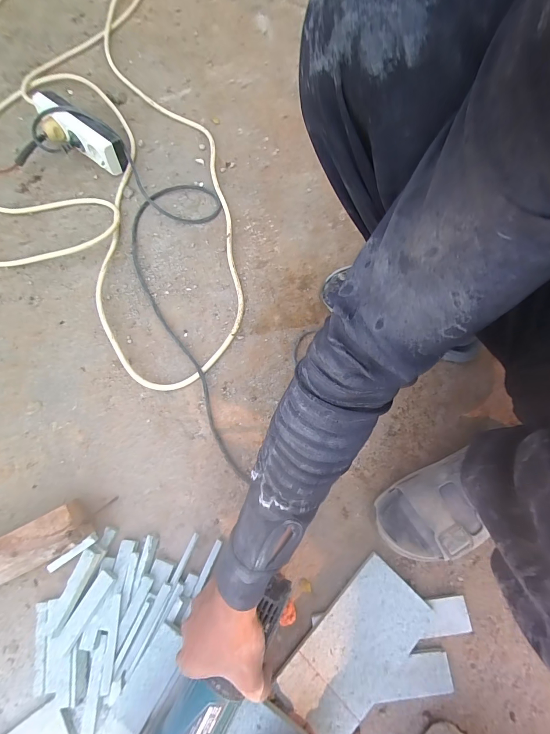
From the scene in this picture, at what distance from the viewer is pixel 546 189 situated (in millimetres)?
126

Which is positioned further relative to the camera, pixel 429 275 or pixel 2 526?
pixel 2 526

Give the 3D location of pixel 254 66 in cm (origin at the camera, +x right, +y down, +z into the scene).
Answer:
(-4.5, -67.7, 73.6)

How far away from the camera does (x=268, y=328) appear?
1.798ft

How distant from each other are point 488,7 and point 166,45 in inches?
35.97

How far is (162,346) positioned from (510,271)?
0.489m

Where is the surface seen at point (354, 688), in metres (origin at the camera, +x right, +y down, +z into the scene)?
(0.096, 0.387, 0.394)

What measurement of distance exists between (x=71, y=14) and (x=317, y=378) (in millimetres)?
1126

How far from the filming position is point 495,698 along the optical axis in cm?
41.2

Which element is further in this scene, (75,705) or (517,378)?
(75,705)

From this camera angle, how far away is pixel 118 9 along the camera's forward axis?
2.566 feet

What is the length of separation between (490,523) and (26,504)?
57.6 cm

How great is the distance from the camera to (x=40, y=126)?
62.2cm

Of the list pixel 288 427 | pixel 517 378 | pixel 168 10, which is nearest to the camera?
pixel 288 427

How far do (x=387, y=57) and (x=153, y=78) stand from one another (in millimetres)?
821

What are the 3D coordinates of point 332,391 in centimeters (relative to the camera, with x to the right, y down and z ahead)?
(4.1, 1.7, 23.3)

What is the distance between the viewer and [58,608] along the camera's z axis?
0.413 metres

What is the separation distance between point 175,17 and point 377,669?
51.17 inches

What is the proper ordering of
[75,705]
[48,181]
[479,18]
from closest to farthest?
[479,18] < [75,705] < [48,181]

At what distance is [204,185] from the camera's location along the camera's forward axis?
24.71 inches

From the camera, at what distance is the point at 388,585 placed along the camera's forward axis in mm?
427

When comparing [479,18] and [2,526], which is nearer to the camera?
[479,18]

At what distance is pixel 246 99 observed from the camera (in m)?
0.704
